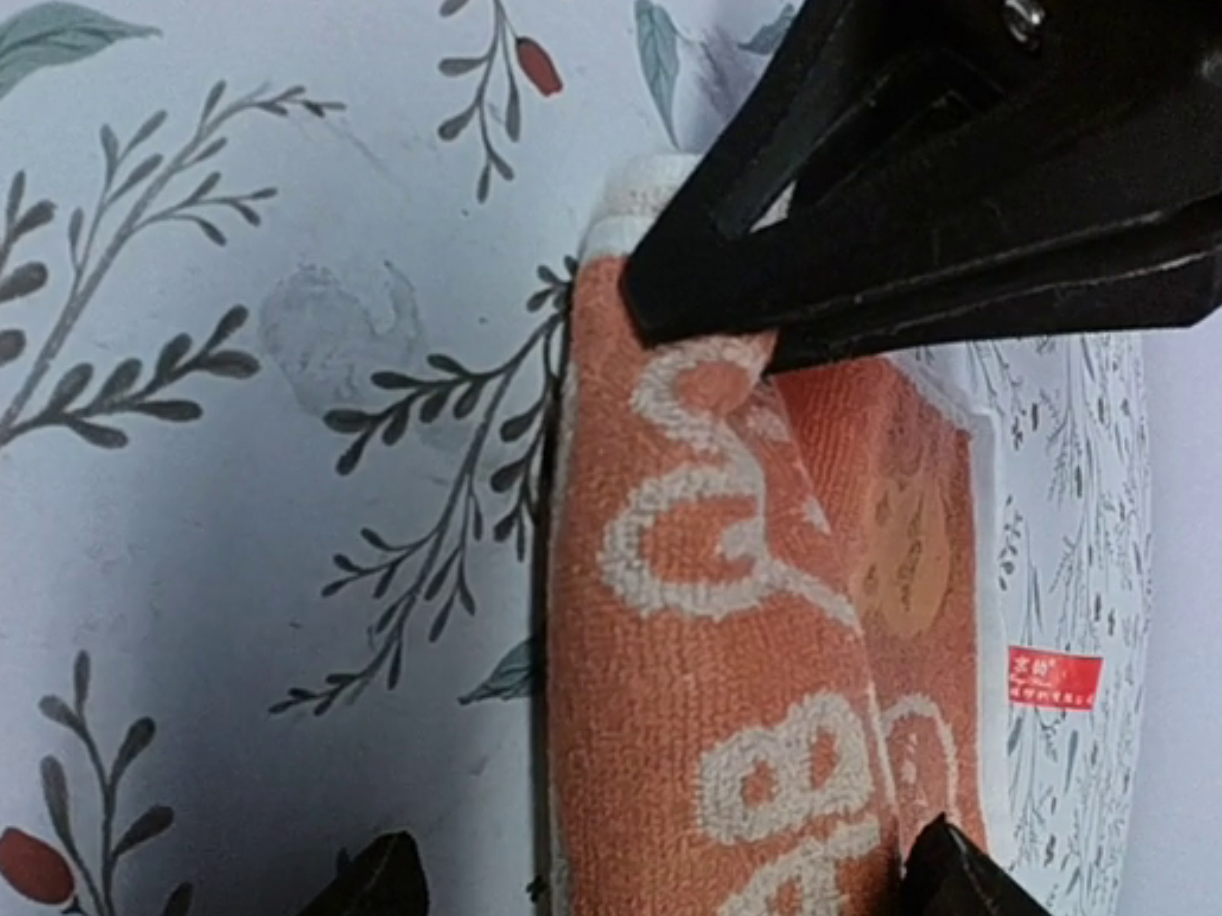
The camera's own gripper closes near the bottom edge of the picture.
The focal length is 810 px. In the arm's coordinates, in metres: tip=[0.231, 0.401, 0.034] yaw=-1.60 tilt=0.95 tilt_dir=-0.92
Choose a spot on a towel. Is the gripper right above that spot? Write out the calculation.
Towel: pixel (779, 677)
Going straight down, the gripper lands at: (664, 872)
Gap right in the image ≈ 0.006 m
Gap up in the image ≈ 0.026 m
Image right, in the arm's axes = (cos(yaw), sin(yaw)) = (cos(-1.60), sin(-1.60)) = (-0.029, -1.000)
Image up, in the arm's axes = (-sin(yaw), cos(yaw)) = (1.000, -0.029)
Move = gap right · image right + gap up · image up = 0.006 · (-0.029, -1.000) + 0.026 · (1.000, -0.029) = (0.026, -0.007) m
Target = tip + move = (0.231, 0.401) + (0.026, -0.007) = (0.257, 0.394) m
Distance to move = √(0.026² + (-0.007)²) = 0.027 m
Lined up (within 0.02 m)? 0.027 ≥ 0.02, so no
